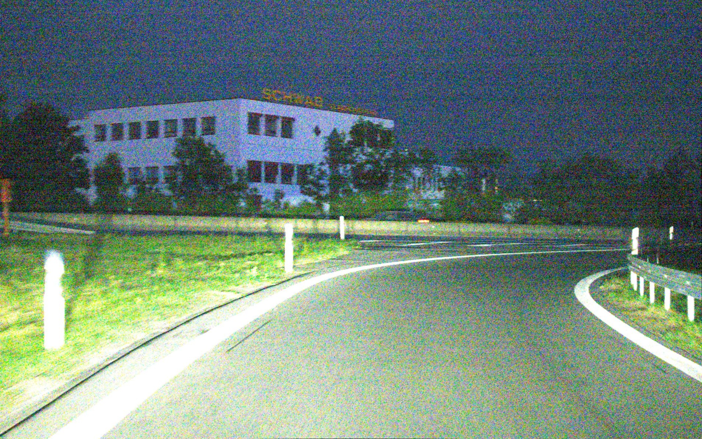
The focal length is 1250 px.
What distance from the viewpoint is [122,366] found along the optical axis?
1174 cm

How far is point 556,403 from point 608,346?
15.3ft

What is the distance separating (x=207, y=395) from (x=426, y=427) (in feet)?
6.39

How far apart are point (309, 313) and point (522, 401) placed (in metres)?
7.46

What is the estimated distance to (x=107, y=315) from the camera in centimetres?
1593

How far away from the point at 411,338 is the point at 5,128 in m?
8.14

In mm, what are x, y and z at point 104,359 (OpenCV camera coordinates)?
(-2366, 1387, 12152)

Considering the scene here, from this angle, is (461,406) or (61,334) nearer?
(461,406)

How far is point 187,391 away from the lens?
992cm

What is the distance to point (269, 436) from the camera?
8.26 meters

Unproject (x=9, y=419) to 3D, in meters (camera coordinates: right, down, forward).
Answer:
(-2.41, 1.44, 8.90)

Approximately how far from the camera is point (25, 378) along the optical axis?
10507mm

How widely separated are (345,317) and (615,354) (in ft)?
14.4

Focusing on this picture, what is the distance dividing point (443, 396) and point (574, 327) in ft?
23.1

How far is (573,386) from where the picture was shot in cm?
1107

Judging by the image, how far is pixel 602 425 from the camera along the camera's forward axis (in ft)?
29.7

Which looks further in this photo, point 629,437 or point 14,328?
point 14,328

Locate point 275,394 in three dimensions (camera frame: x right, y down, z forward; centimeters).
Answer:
(-59, 144, 1010)

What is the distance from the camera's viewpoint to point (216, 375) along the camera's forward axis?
11042 mm

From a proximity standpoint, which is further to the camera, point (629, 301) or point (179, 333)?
point (629, 301)

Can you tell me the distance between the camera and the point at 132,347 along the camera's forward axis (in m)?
13.0

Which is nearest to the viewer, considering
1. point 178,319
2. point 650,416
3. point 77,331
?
point 650,416

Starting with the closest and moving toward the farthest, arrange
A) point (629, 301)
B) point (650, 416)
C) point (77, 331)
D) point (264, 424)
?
point (264, 424), point (650, 416), point (77, 331), point (629, 301)
